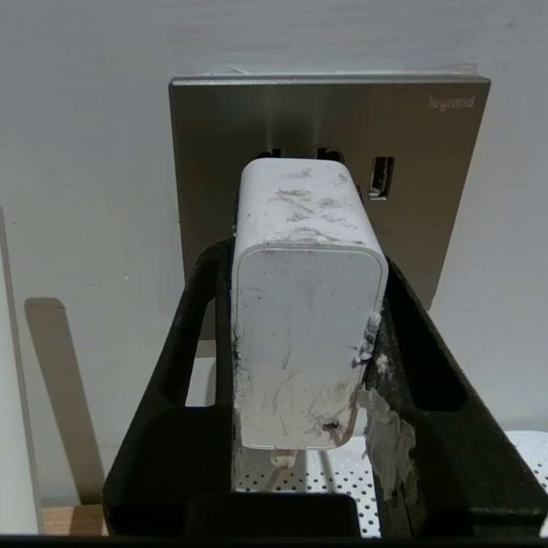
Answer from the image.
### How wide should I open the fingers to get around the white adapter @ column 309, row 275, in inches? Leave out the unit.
1.2

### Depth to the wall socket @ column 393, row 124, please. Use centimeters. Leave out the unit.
14.2

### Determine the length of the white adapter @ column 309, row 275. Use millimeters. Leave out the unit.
72

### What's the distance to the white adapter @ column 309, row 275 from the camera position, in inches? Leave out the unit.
3.9

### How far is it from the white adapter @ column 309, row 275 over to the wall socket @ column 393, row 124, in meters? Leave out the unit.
0.068

